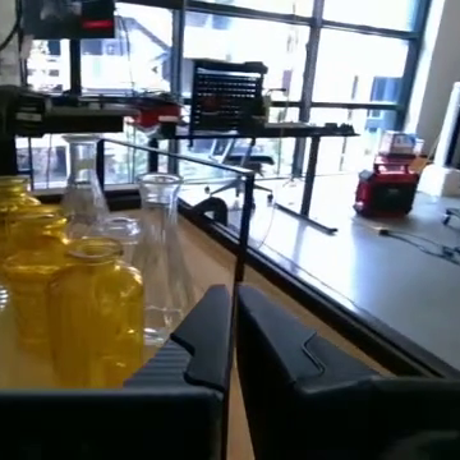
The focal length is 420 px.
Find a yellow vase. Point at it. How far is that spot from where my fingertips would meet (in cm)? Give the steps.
Where the fingertips would meet: at (232, 300), depth ≈ 10.9 cm
Yellow vase: at (97, 289), depth ≈ 25.2 cm
Forward = object depth − fingertip depth = 25.2 − 10.9 = 14.3 cm
Right of the fingertips ≈ -6.8 cm
Down from the fingertips ≈ 1.8 cm
Distance = √(forward² + right² + down²) = √(14.3² + (-6.8)² + 1.8²) = 15.9 cm
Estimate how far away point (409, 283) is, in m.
2.54
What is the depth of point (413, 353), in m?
0.38
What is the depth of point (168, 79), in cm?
370.6
